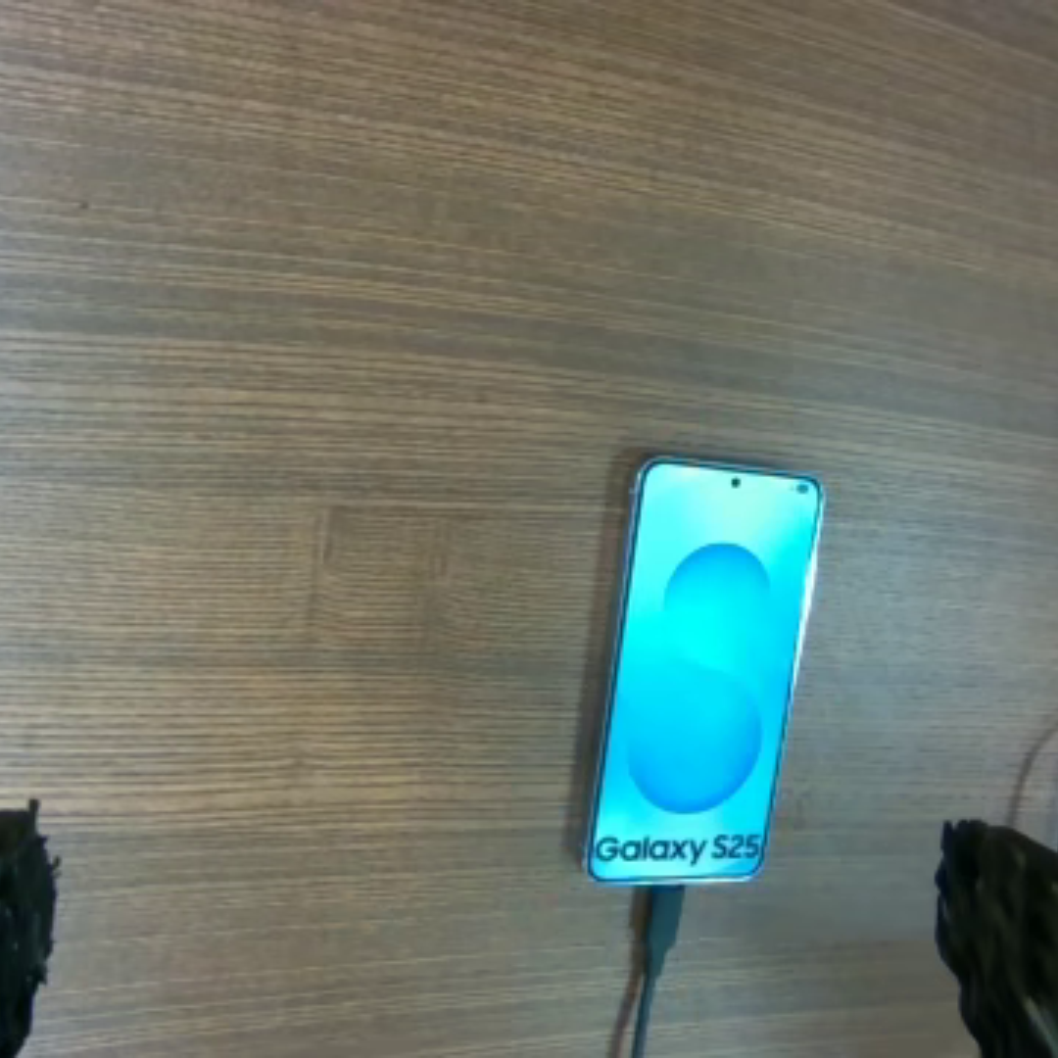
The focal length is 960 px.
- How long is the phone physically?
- roughly 0.146 m
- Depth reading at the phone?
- roughly 0.318 m
